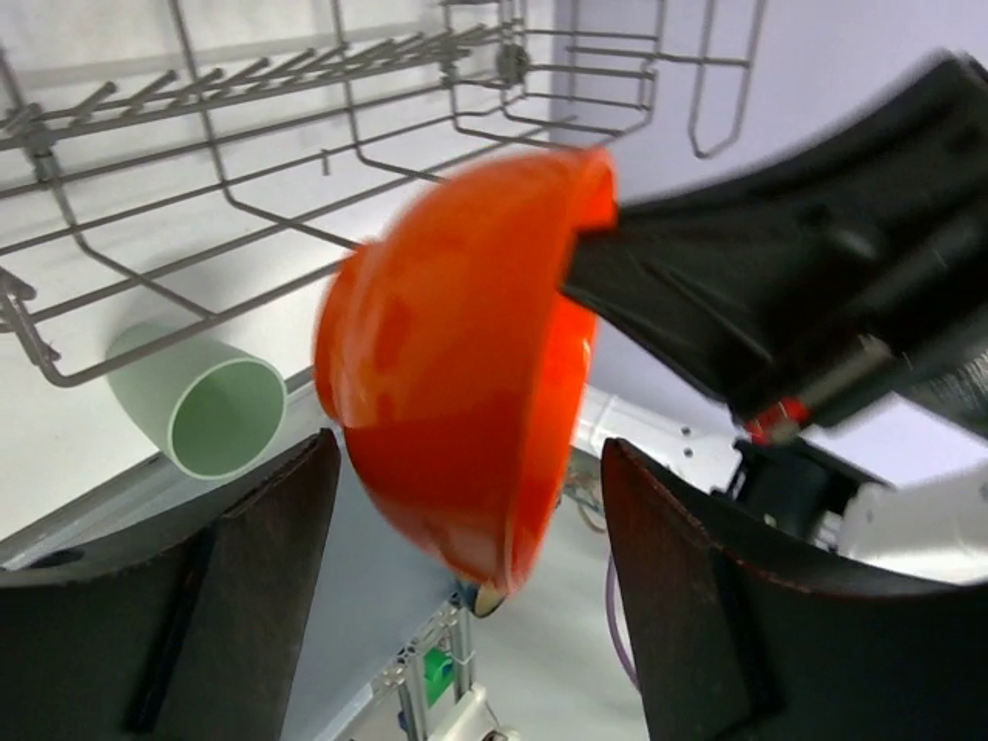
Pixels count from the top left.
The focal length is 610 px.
Would you agree or disagree that, from the camera's view, the cup is not on the gripper's left?
Disagree
Which way should the cup be pushed to move it toward the nearest side edge of the photo, right or left?
Left
